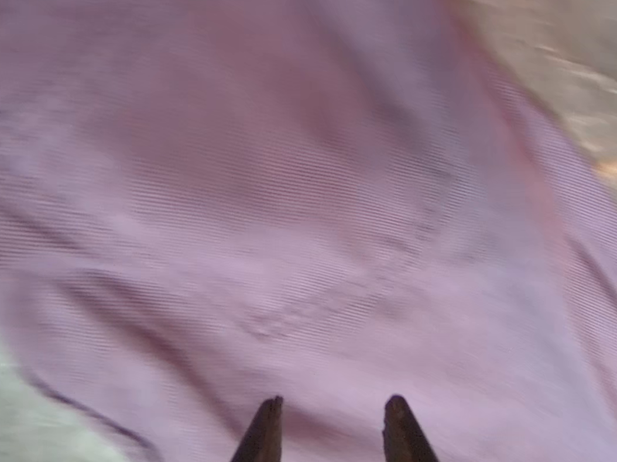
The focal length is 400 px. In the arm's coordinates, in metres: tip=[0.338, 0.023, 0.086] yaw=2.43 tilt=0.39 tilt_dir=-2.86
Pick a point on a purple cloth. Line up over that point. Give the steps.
Purple cloth: at (144, 99)
Spot straight below the gripper: (293, 306)
Gap right in the picture ≈ -0.050 m
Gap up in the picture ≈ 0.077 m
Picture right, in the arm's axes = (cos(yaw), sin(yaw)) = (cos(2.43), sin(2.43)) = (-0.757, 0.653)
Picture up, in the arm's axes = (-sin(yaw), cos(yaw)) = (-0.653, -0.757)
Move = gap right × picture right + gap up × picture up = -0.050 × (-0.757, 0.653) + 0.077 × (-0.653, -0.757) = (-0.012, -0.091) m
Goal = tip + move = (0.338, 0.023) + (-0.012, -0.091) = (0.326, -0.068) m
Distance to move = √((-0.012)² + (-0.091)²) = 0.092 m
Lined up before moving (within 0.02 m)? 0.092 ≥ 0.02, so no
